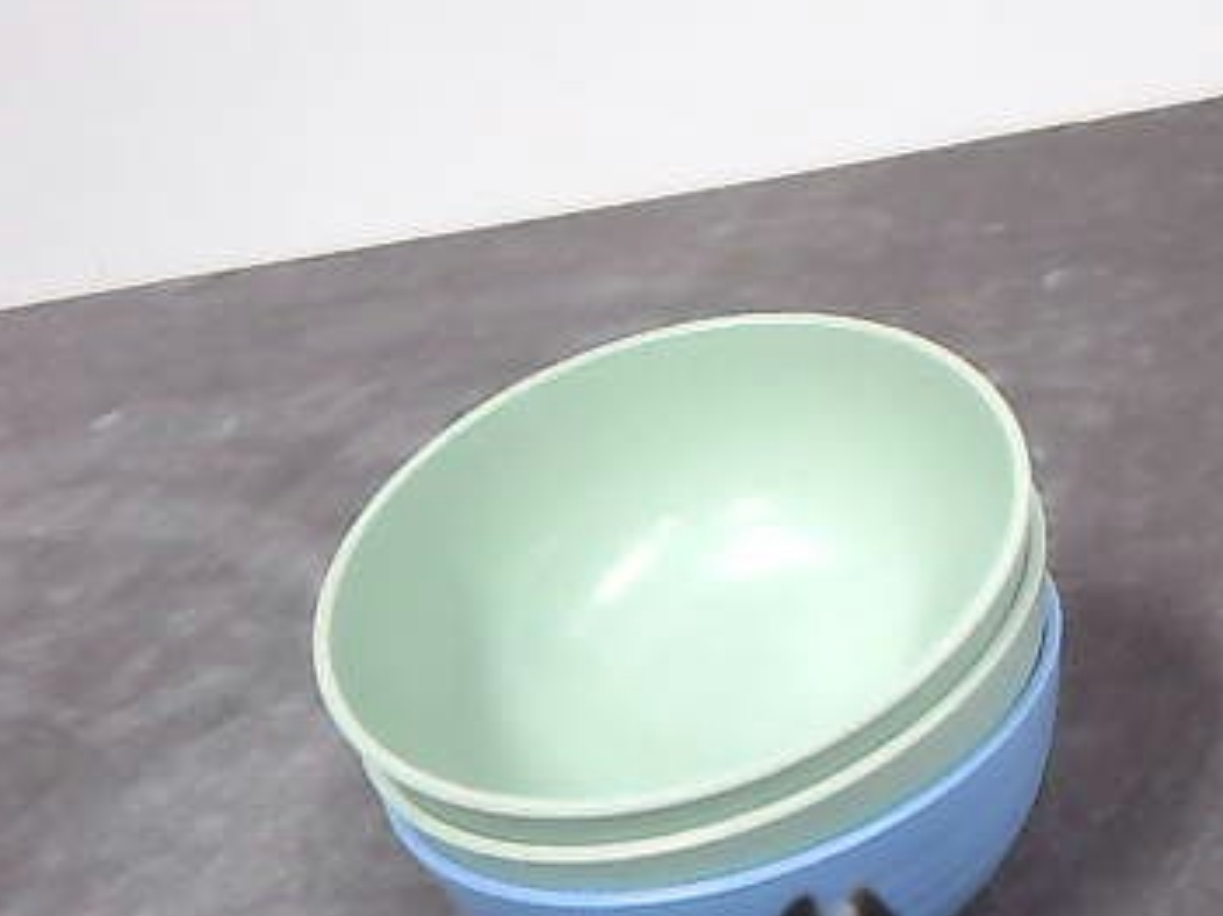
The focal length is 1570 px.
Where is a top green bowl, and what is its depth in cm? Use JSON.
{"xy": [719, 548], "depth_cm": 37.4}
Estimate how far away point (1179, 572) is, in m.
0.400
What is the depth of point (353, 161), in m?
0.791
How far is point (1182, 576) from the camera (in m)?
0.398
